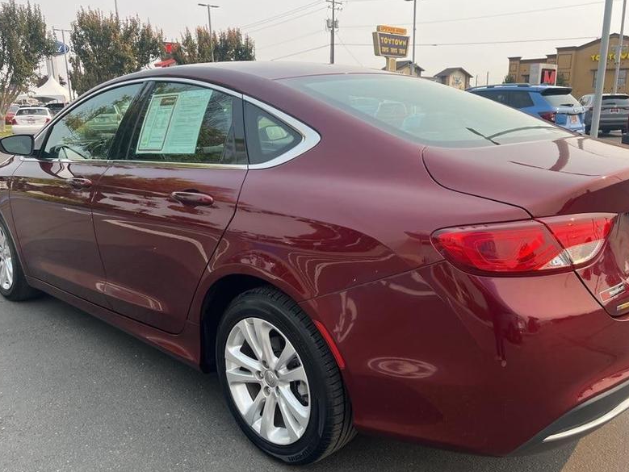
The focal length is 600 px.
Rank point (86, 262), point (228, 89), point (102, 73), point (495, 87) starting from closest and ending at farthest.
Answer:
point (228, 89) → point (86, 262) → point (495, 87) → point (102, 73)

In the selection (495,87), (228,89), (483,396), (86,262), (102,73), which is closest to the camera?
(483,396)

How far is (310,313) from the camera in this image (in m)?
2.13

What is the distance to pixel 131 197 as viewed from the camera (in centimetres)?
294

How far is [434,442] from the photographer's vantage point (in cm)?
197

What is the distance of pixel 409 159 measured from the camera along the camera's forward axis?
204 cm

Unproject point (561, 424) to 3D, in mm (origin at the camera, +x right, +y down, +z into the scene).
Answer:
(758, 580, 1786)

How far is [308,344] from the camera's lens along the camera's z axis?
2.15 m

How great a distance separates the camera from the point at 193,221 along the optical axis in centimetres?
259

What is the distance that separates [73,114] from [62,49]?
5591 centimetres

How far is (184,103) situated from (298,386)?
1.46 m

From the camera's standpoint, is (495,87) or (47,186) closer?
(47,186)

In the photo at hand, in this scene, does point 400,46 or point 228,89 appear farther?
point 400,46

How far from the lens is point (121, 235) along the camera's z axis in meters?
3.03

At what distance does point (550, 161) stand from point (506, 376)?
30.8 inches

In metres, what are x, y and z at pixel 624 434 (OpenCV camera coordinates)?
(1.40, 0.89, 2.61)

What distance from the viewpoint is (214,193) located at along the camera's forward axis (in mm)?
2514

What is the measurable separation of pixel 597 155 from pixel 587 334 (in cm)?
77

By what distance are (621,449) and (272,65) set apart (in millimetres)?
2377

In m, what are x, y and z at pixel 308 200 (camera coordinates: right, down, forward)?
(-0.02, -0.13, 2.16)

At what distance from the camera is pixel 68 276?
11.9 feet

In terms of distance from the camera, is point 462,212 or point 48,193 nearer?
point 462,212

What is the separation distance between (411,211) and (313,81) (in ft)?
3.50
